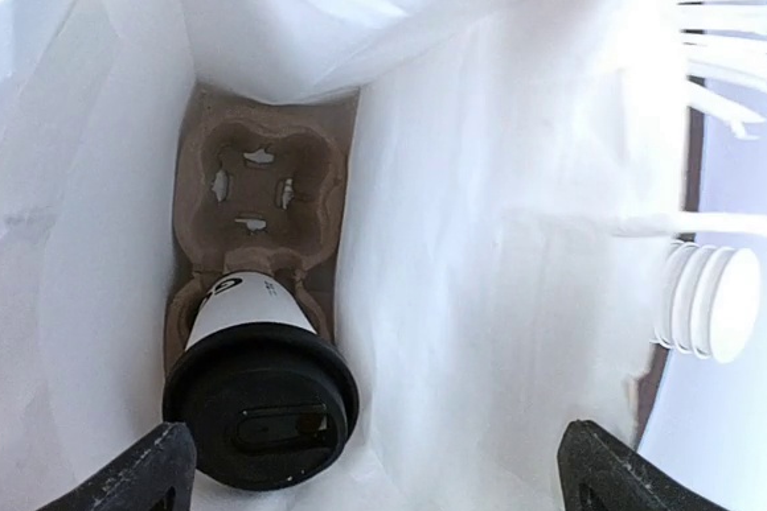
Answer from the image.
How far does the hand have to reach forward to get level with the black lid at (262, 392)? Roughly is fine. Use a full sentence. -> The forward offset of the black lid at (262, 392) from the gripper's fingertips along the tool axis is 6 centimeters.
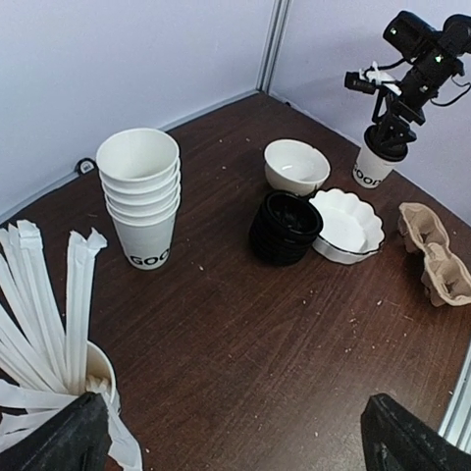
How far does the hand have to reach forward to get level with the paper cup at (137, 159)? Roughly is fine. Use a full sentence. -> The forward offset of the paper cup at (137, 159) from the gripper's fingertips along the tool axis is 30 centimeters.
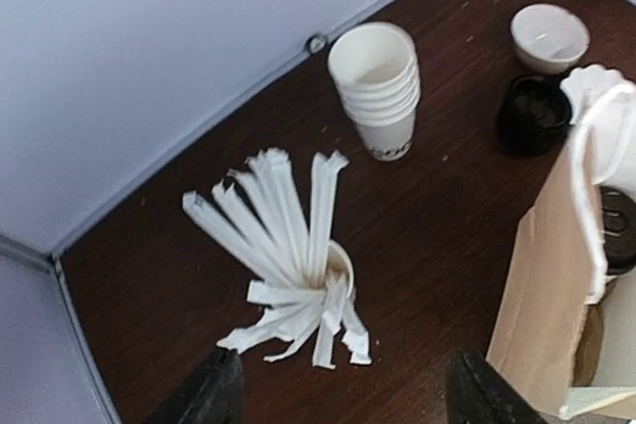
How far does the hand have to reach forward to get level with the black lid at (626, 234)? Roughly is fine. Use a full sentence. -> The forward offset of the black lid at (626, 234) from the gripper's fingertips along the tool axis is 18 centimeters.
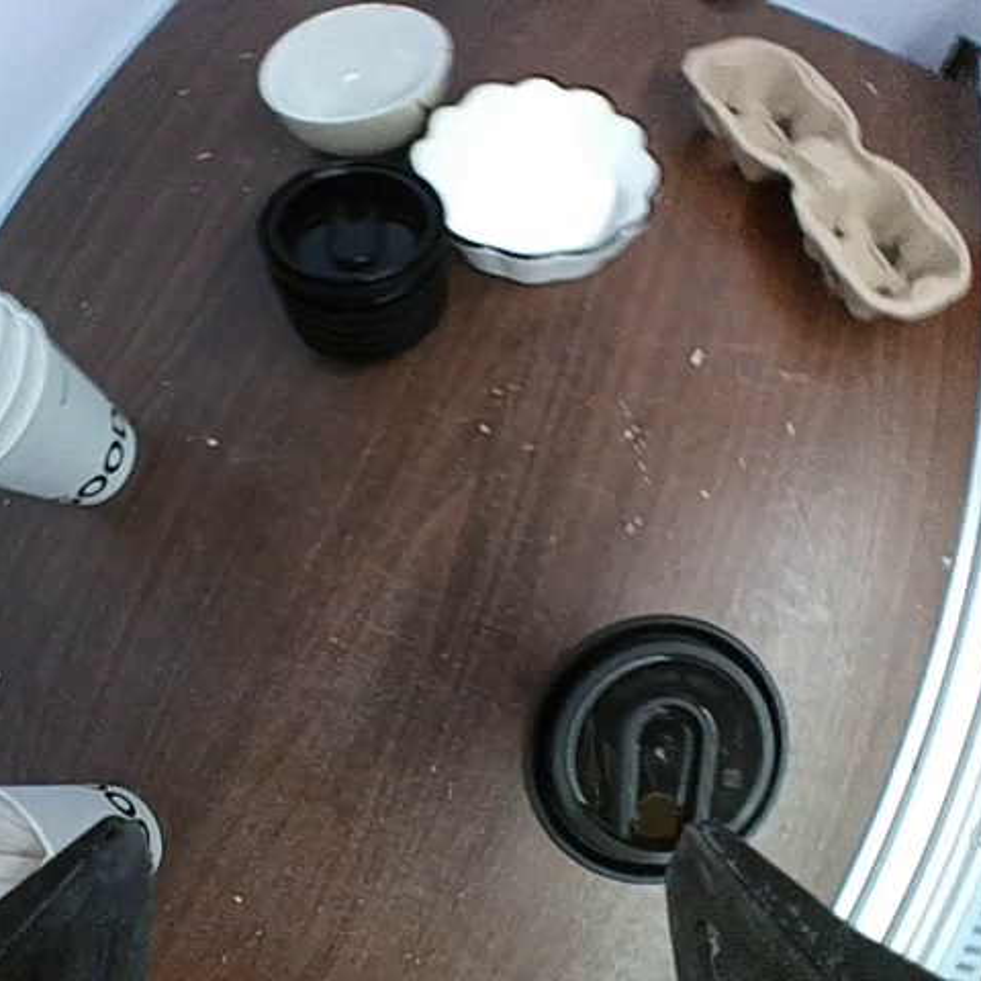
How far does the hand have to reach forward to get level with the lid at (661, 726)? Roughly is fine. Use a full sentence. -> The forward offset of the lid at (661, 726) from the gripper's fingertips along the tool axis is 9 centimeters.
